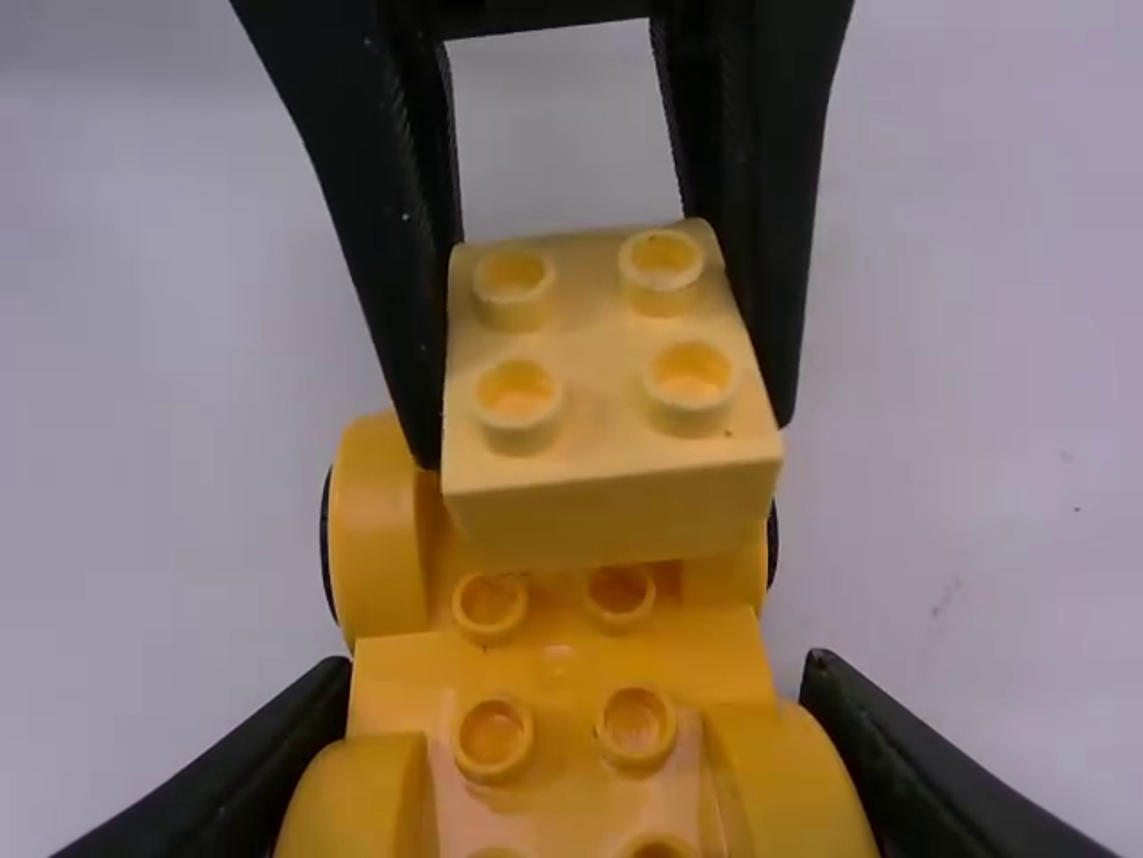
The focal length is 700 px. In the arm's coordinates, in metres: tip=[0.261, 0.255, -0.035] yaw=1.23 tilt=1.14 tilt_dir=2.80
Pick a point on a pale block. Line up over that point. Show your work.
Pale block: pixel (599, 394)
Where the gripper would land: (578, 694)
Gap right in the image ≈ 0.002 m
Gap up in the image ≈ 0.015 m
Image right, in the arm's axes = (cos(yaw), sin(yaw)) = (cos(1.23), sin(1.23)) = (0.334, 0.942)
Image up, in the arm's axes = (-sin(yaw), cos(yaw)) = (-0.942, 0.334)
Move = gap right * image right + gap up * image up = 0.002 * (0.334, 0.942) + 0.015 * (-0.942, 0.334) = (-0.013, 0.007) m
New position = tip + move = (0.261, 0.255) + (-0.013, 0.007) = (0.248, 0.262) m
Length of the move = sqrt((-0.013)^2 + 0.007^2) = 0.015 m
Lined up already (within 0.02 m)? 0.015 < 0.02, so yes
